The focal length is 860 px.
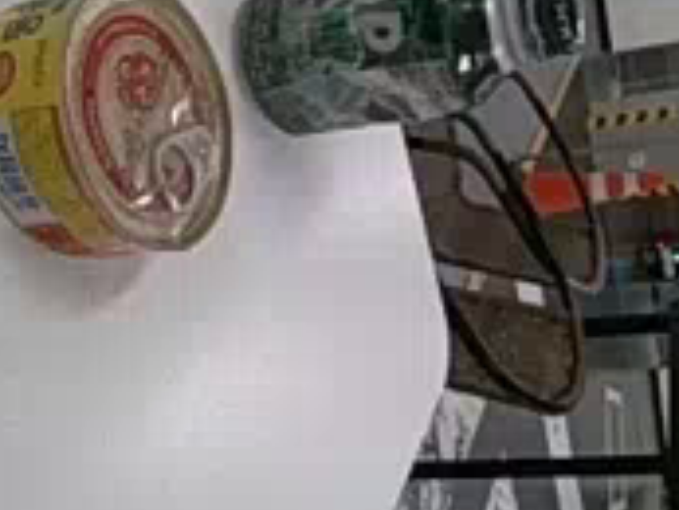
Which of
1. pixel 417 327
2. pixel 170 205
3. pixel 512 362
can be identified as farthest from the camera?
pixel 512 362

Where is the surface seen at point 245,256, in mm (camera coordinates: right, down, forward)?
(-35, 1, 335)

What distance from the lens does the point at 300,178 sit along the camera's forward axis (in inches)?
15.18

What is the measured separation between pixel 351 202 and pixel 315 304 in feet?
0.24

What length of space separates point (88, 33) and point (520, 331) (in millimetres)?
1296

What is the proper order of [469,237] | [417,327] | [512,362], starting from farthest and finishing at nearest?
[469,237]
[512,362]
[417,327]

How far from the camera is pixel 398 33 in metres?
0.31

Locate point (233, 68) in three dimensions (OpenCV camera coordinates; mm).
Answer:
(-41, -74, 340)

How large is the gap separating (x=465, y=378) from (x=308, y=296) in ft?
3.08

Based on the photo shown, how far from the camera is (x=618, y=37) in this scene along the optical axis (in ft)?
25.51

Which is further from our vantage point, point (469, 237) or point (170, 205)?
point (469, 237)

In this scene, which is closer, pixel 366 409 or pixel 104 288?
pixel 104 288

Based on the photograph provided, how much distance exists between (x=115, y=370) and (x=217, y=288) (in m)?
0.06

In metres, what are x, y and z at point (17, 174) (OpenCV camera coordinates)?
(-0.078, -0.020, 0.217)

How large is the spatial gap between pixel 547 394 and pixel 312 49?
41.95 inches

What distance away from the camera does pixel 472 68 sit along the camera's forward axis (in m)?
0.32

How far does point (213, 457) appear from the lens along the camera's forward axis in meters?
0.30

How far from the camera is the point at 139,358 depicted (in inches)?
10.61

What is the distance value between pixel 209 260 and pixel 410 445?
21.1 centimetres

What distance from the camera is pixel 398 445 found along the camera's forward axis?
0.46 metres

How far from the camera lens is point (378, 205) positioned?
1.550 feet

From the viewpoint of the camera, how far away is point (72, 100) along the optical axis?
21.1 centimetres

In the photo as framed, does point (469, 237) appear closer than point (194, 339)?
No
